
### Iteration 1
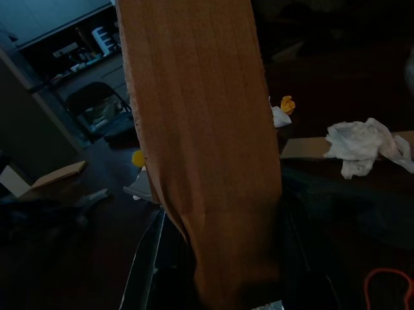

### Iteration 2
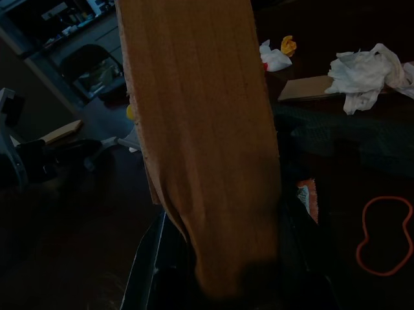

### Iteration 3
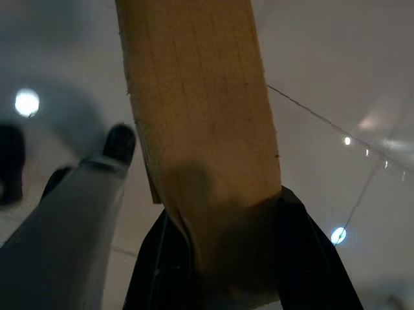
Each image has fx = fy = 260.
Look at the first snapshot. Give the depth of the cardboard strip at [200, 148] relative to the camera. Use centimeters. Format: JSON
{"result_cm": 7.4}

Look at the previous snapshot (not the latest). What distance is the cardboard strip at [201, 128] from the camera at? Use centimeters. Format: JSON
{"result_cm": 7.1}

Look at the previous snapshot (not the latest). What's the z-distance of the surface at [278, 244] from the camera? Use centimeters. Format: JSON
{"result_cm": 7.8}

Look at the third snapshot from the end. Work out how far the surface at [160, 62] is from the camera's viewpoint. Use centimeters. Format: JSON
{"result_cm": 7.2}

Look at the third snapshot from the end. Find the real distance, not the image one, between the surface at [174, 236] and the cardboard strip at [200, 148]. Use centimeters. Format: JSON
{"result_cm": 2.5}

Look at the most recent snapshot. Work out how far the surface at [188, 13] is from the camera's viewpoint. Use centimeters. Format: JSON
{"result_cm": 7.9}

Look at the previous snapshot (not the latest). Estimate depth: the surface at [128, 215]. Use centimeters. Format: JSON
{"result_cm": 26.5}

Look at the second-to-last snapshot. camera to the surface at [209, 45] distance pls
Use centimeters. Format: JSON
{"result_cm": 7.3}

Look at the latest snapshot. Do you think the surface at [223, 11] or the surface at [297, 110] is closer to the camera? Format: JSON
{"result": "surface at [223, 11]"}

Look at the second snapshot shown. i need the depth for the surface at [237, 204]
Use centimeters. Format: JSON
{"result_cm": 7.4}

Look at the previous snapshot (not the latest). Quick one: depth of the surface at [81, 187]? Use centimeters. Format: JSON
{"result_cm": 35.8}

